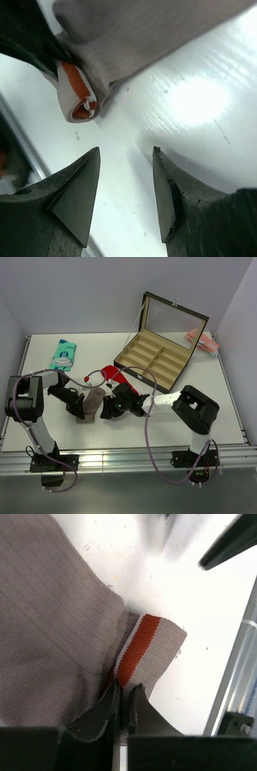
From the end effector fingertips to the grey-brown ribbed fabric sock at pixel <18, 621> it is 7.3 cm.
